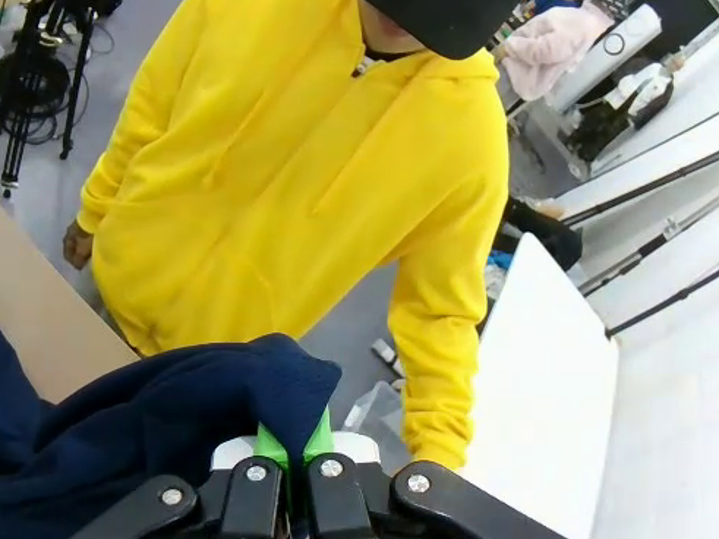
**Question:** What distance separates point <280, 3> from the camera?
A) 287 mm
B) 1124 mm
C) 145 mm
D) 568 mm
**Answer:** D)

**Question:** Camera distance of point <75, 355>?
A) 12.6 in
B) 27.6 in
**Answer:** B)

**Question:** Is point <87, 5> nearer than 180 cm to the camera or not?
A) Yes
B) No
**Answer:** A)

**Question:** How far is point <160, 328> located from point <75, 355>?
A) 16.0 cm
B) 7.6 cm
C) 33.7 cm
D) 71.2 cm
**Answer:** A)

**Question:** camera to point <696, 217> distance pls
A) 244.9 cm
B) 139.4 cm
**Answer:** A)

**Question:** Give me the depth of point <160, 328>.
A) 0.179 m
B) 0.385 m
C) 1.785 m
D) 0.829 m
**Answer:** D)

